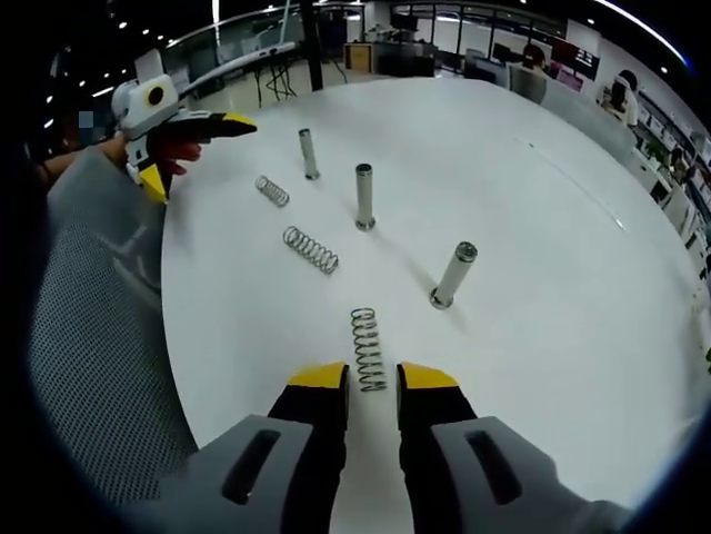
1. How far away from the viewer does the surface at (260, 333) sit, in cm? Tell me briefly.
The surface at (260, 333) is at a depth of 14.5 centimeters.
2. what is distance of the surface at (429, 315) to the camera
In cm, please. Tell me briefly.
The depth of the surface at (429, 315) is 14.9 centimeters.
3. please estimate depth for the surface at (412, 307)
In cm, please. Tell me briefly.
The estimated depth of the surface at (412, 307) from the camera is 15.3 centimeters.
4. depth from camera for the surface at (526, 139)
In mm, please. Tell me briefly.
The surface at (526, 139) lies at roughly 336 millimeters from the camera.
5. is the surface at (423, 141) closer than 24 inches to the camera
Yes
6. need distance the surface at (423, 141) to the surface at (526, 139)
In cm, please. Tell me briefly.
The distance separating the surface at (423, 141) and the surface at (526, 139) is roughly 25.1 centimeters.
